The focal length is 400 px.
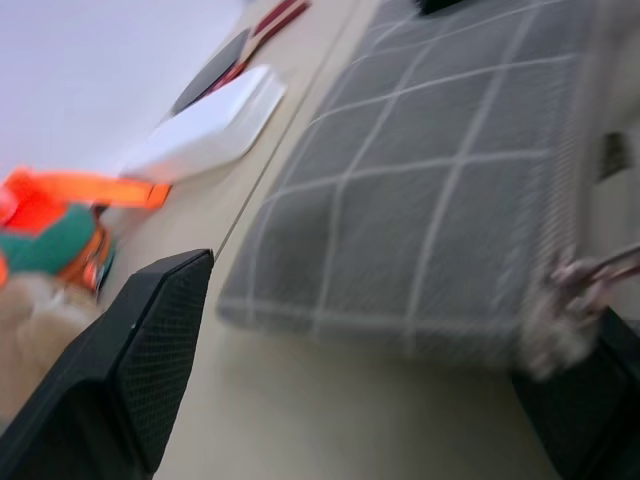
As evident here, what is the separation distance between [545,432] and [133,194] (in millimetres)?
359

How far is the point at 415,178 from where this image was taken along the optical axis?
9.5cm

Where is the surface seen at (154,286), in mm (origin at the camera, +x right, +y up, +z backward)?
(-29, -8, -70)

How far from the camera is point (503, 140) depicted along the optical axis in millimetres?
86

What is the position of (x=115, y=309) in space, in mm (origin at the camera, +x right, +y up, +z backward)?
(-34, -12, -67)

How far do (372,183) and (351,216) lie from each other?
0.01 meters

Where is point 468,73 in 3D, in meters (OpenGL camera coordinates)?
(0.043, 0.048, -0.111)

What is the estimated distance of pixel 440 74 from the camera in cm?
11.9

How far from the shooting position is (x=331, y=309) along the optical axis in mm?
97

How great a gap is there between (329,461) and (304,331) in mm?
35

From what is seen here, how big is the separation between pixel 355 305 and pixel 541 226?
0.04 metres

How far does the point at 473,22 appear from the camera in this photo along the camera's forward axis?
13.2 centimetres

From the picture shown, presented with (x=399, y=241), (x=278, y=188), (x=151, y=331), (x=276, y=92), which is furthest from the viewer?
(x=276, y=92)

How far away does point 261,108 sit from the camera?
0.30 m

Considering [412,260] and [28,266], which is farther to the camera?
[28,266]

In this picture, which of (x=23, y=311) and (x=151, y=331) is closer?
(x=151, y=331)

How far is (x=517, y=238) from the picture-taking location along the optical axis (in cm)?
6.8

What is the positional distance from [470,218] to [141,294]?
0.208 feet

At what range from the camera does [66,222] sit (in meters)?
0.31

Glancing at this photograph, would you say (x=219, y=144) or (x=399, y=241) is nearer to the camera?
(x=399, y=241)

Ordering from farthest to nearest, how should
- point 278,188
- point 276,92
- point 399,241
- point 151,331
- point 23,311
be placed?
point 276,92 → point 23,311 → point 278,188 → point 399,241 → point 151,331

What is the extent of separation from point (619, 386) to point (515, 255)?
2.4cm

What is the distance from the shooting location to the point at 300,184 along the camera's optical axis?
12.9 cm
